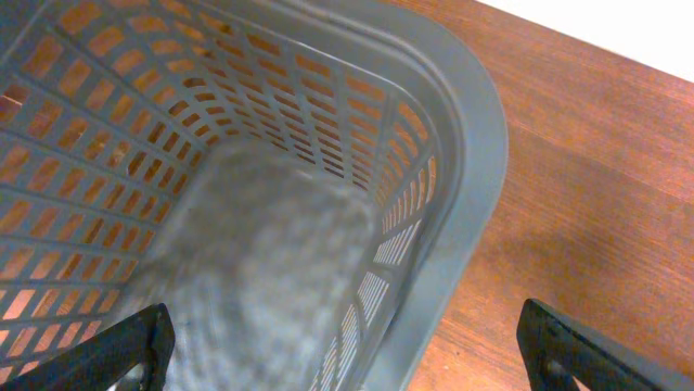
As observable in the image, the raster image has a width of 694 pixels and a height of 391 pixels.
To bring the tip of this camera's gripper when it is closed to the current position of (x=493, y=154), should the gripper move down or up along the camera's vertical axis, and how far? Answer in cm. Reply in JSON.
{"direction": "up", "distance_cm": 5.0}

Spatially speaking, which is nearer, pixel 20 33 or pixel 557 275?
pixel 20 33

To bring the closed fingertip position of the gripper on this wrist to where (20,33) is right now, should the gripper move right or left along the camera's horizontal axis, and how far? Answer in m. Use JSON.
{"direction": "left", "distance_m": 0.180}

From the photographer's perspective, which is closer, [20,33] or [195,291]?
[20,33]

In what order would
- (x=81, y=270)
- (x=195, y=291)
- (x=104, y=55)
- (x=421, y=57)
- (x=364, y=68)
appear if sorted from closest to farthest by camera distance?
(x=421, y=57) < (x=364, y=68) < (x=104, y=55) < (x=81, y=270) < (x=195, y=291)

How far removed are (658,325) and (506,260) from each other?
0.168 m

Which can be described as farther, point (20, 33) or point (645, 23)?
point (645, 23)

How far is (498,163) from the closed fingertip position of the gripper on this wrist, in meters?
0.089

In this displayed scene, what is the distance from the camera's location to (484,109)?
0.145 metres

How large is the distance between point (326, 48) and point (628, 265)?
1.370ft

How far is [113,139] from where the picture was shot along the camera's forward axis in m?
0.298

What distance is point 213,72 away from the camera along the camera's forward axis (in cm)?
30.6

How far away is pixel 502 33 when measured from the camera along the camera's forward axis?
47.1 cm

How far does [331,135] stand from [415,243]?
0.575 feet

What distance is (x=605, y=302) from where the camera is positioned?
38.6 cm

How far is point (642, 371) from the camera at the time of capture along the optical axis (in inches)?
2.37

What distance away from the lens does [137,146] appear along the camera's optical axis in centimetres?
32.4

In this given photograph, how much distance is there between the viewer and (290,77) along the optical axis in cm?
23.4

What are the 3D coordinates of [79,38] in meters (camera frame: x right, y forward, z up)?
(-0.171, 0.222, 0.101)

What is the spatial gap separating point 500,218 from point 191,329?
37.5 cm

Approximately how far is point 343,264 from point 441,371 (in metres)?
0.160

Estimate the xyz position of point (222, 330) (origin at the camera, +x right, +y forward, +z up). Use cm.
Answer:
(-13.8, 38.4, -14.7)

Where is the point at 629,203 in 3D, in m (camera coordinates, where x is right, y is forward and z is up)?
(0.328, 0.407, -0.008)

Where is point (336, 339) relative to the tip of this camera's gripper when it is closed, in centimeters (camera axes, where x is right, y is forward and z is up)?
(-1.1, 27.1, -11.5)

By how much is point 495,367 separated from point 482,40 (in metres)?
0.407

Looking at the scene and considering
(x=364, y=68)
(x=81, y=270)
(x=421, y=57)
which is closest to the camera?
(x=421, y=57)

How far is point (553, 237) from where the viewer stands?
406 millimetres
